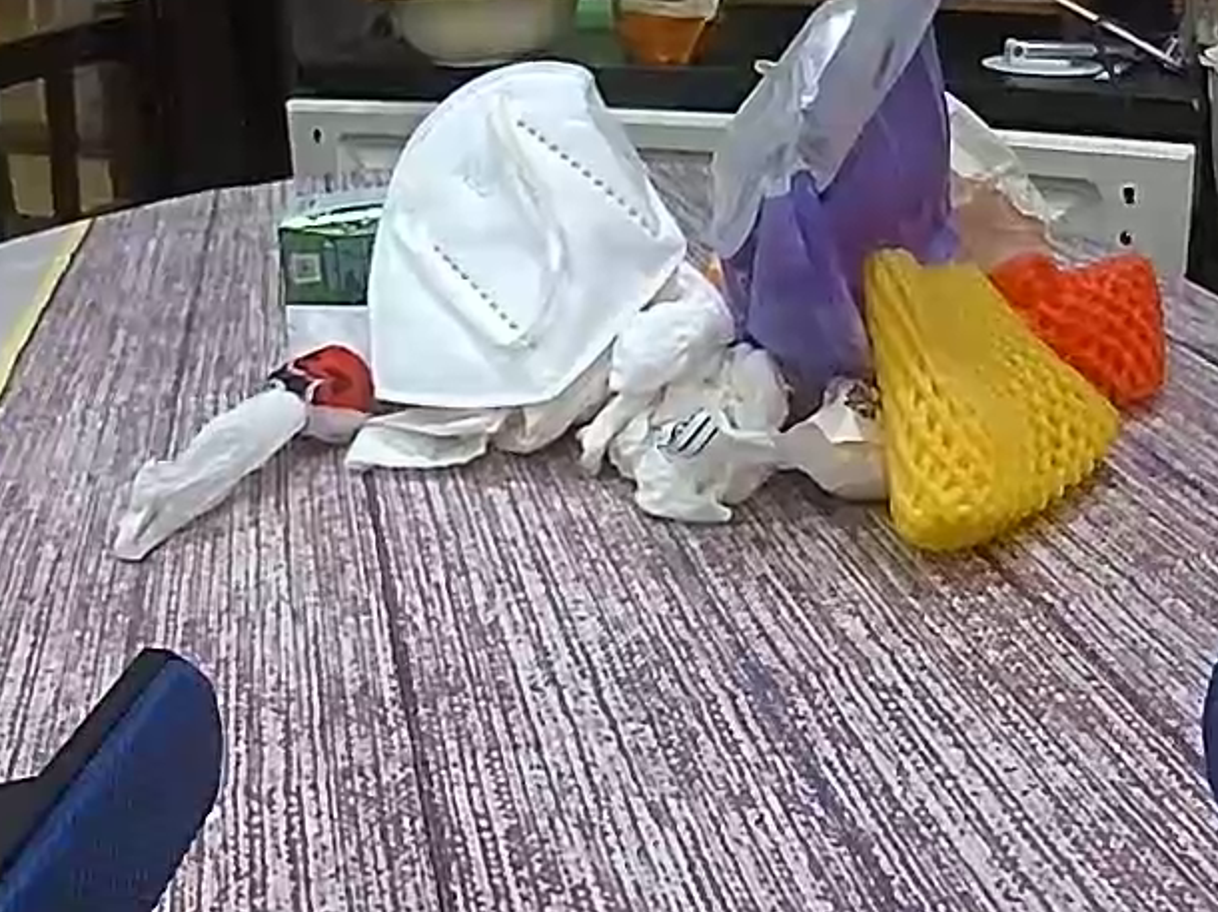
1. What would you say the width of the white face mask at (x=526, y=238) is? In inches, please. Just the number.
4.1
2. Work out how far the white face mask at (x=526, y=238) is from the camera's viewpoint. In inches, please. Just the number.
15.4
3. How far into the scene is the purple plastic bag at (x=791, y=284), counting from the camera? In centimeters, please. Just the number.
32.5
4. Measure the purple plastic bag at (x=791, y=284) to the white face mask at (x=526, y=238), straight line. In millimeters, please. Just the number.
105
